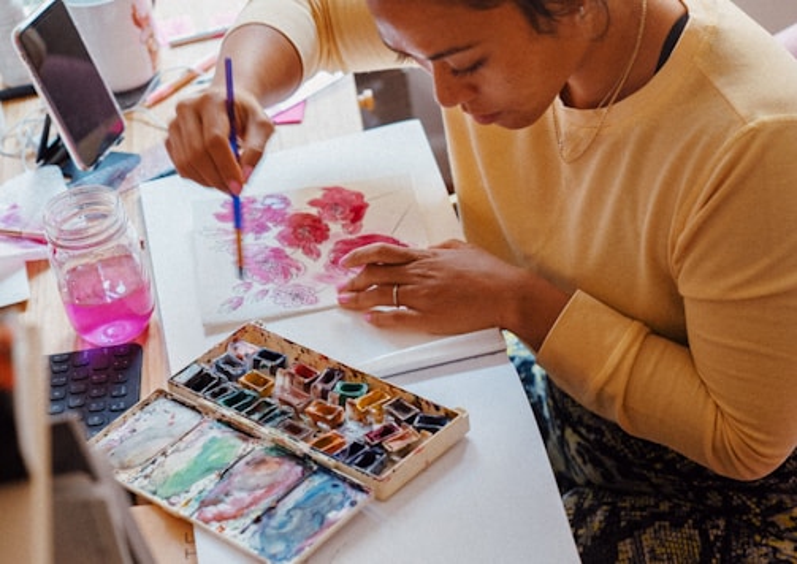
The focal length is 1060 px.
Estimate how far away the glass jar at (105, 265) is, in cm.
107.4
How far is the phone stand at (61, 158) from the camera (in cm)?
135.8
